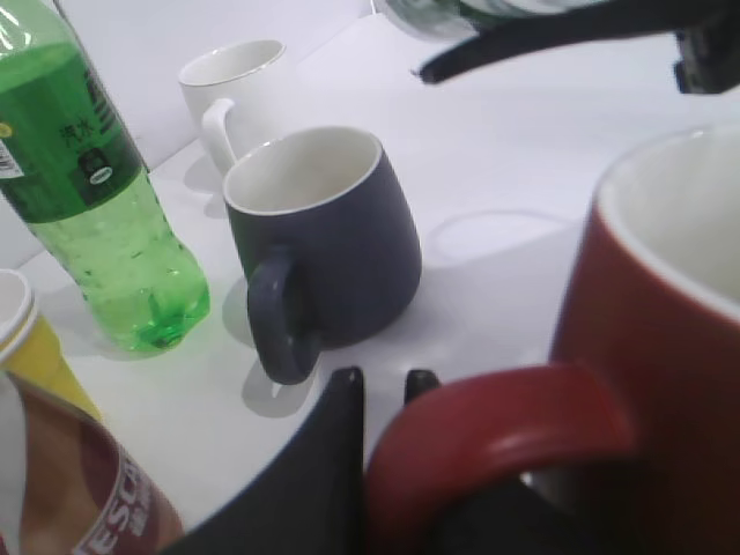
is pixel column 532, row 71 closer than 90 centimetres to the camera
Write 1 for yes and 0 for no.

1

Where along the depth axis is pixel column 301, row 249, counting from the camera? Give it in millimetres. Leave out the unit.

242

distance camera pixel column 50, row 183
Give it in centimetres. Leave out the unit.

24.7

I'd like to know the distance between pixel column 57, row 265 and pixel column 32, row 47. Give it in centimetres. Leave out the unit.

22.6

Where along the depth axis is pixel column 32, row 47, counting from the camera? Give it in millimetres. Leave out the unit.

231

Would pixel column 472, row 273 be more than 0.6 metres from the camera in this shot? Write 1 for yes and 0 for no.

0

